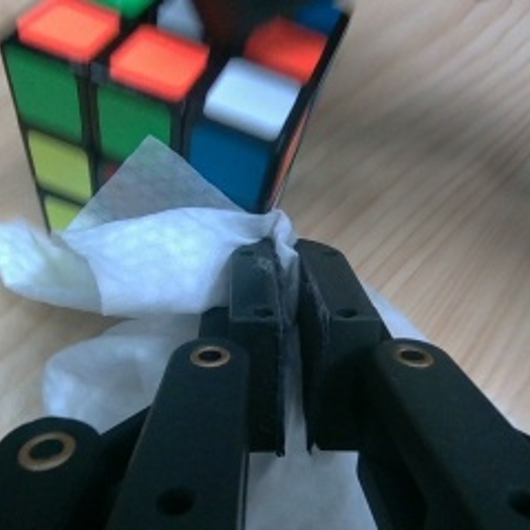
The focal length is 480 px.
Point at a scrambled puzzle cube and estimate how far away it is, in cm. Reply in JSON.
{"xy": [120, 78], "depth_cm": 8.7}
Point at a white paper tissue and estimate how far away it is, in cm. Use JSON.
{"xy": [133, 263], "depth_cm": 9.2}
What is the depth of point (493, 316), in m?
0.14
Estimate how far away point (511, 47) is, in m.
0.23
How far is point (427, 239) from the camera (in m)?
0.15
